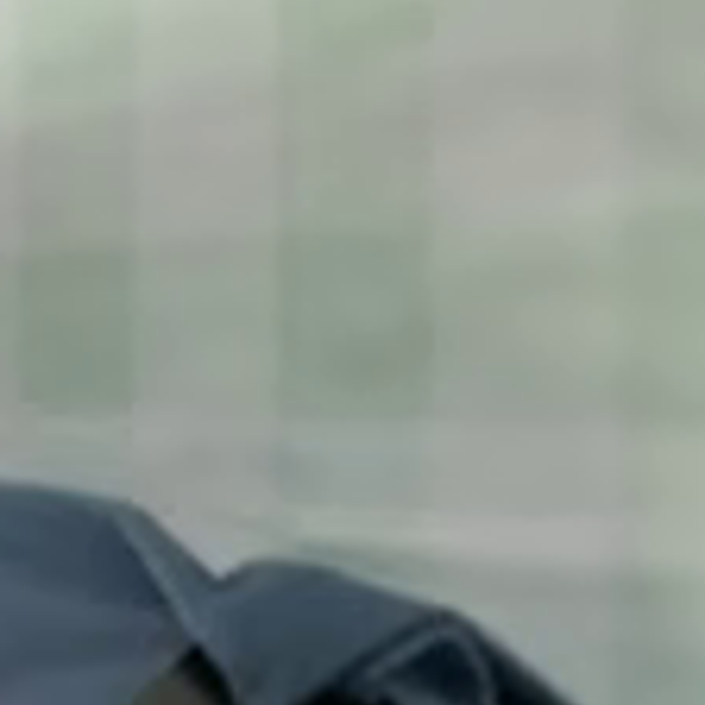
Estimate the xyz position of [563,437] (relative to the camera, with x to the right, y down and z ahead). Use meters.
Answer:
(0.039, 0.016, 0.274)

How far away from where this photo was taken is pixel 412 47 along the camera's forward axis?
0.297 meters

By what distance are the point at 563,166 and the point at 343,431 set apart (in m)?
0.070

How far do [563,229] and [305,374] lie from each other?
2.54 inches

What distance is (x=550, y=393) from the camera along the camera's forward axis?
27.5 cm

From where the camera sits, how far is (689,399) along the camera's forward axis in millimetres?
261

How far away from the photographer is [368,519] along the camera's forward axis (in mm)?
297

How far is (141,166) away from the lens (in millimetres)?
335

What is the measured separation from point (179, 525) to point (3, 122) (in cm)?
11.4

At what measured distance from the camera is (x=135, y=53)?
13.29 inches

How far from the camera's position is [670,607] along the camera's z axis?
0.262m

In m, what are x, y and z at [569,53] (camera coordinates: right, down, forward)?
(0.041, -0.057, 0.279)

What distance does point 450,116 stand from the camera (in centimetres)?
29.1

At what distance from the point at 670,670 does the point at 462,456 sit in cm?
5.6

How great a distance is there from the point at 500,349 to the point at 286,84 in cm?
7.8

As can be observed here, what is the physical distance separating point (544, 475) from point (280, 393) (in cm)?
6.4

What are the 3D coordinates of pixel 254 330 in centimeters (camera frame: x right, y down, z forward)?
(-2.1, -0.5, 31.5)

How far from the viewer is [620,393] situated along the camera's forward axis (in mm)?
268
